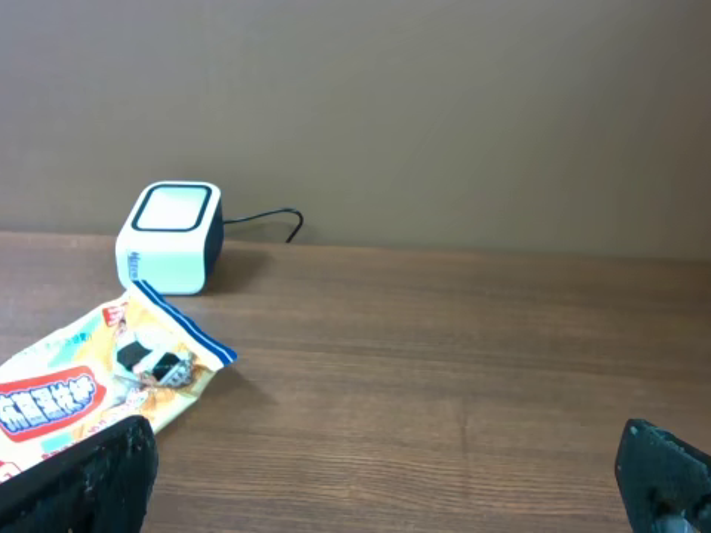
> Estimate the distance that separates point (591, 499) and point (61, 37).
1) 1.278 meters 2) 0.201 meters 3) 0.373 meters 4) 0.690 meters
4)
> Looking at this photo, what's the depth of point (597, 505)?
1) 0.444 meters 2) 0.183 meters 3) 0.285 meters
3)
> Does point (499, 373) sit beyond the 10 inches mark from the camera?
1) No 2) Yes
2)
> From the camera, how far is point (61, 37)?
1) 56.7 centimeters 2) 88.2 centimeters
1)
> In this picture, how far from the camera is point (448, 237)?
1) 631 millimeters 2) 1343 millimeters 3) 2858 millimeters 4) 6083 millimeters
1)
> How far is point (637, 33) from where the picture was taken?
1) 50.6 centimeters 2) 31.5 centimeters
1)
